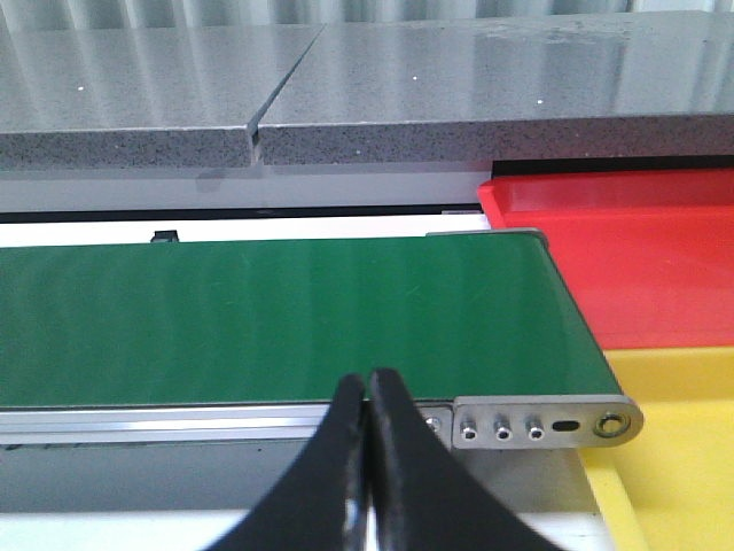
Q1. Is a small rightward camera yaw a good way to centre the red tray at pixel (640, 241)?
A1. yes

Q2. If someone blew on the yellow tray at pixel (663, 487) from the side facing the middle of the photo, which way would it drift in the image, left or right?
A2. right

